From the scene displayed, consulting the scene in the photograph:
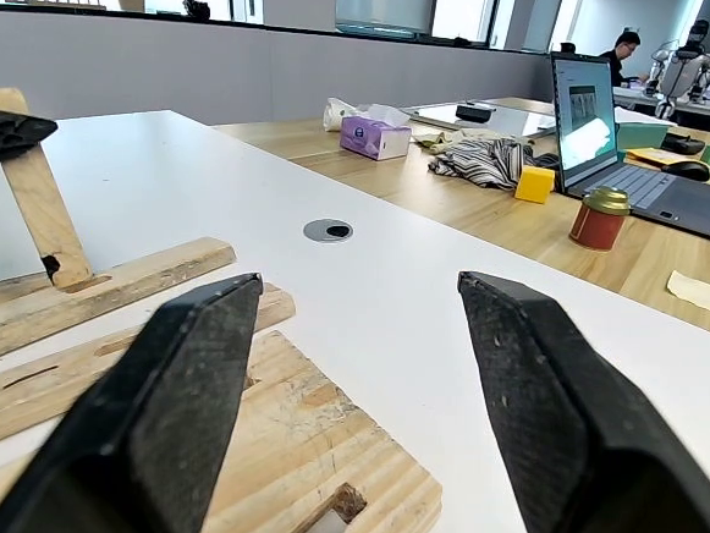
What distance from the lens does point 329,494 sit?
165 millimetres

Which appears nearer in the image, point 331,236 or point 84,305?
point 84,305

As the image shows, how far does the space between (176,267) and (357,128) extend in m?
0.547

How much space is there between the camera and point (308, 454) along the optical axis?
179 mm

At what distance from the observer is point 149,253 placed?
381mm

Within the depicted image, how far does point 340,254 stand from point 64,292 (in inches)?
9.62

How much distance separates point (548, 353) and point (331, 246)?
368 millimetres

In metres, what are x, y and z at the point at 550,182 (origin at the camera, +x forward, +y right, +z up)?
(0.587, 0.307, 0.131)

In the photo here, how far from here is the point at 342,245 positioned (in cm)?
42.6

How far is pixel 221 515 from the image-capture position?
156 millimetres

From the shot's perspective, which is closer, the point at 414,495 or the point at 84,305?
the point at 414,495

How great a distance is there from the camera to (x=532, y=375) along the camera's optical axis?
63mm

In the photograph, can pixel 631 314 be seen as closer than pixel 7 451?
No

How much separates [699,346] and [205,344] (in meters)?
0.410

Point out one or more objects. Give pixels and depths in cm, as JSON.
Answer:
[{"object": "seat board", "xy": [309, 456], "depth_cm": 17.8}]

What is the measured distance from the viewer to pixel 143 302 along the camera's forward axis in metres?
0.311

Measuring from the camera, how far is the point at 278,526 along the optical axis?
15.3cm

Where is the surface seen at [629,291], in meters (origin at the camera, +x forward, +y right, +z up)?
(0.396, 0.292, -0.027)
